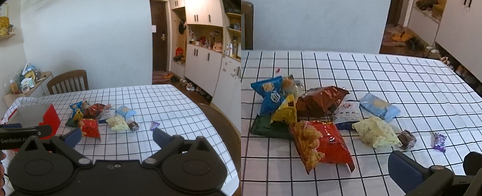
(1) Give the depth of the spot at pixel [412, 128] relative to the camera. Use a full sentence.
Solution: From the lens, the spot at pixel [412, 128] is about 49.8 cm away.
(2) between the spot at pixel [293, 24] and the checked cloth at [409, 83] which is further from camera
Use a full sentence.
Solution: Ranking the spot at pixel [293, 24] and the checked cloth at [409, 83] by depth, the farther comes out as the spot at pixel [293, 24].
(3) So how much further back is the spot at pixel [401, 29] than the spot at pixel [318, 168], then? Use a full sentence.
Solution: The offset in depth of the spot at pixel [401, 29] relative to the spot at pixel [318, 168] is 275.4 cm.
